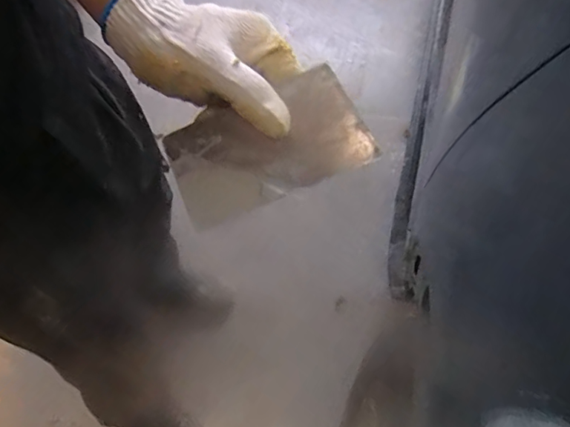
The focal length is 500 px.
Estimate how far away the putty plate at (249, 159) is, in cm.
34.5
